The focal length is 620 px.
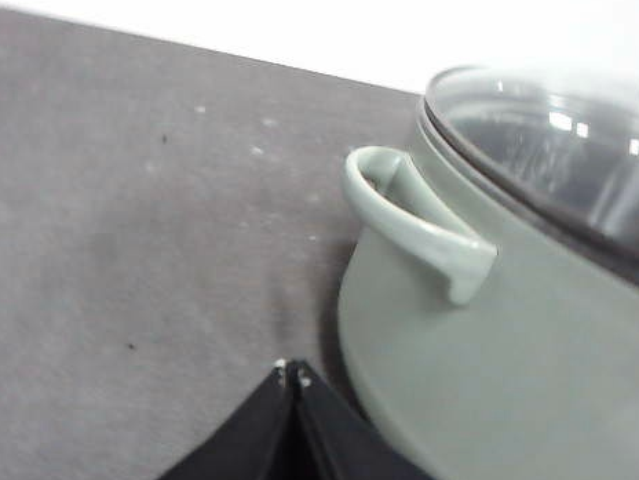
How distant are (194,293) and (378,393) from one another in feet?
0.42

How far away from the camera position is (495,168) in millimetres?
216

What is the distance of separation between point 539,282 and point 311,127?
0.43 metres

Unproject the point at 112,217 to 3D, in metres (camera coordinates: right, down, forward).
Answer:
(-0.129, -0.014, 0.384)

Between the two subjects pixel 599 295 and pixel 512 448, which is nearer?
pixel 599 295

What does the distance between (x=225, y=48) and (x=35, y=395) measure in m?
0.56

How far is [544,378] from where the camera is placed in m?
0.21

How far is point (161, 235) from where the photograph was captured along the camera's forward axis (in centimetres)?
38.3

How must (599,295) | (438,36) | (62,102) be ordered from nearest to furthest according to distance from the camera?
(599,295)
(62,102)
(438,36)

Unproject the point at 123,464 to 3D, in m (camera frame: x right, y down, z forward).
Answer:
(-0.077, 0.088, 0.242)

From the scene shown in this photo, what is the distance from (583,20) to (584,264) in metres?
0.70

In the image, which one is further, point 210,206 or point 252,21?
point 252,21

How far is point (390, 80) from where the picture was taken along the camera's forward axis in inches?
31.11

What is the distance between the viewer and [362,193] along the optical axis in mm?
216

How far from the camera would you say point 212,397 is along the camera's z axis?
0.28m

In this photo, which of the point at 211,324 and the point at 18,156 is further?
the point at 18,156

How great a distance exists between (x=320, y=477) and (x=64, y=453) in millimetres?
187

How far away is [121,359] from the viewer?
0.943ft

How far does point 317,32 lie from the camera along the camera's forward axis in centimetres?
74.2

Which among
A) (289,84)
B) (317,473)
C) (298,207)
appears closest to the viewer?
(317,473)

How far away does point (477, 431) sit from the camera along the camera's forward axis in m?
0.22

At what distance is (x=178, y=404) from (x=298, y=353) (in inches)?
2.86

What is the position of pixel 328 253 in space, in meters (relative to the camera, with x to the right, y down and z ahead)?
(0.006, 0.009, 0.415)
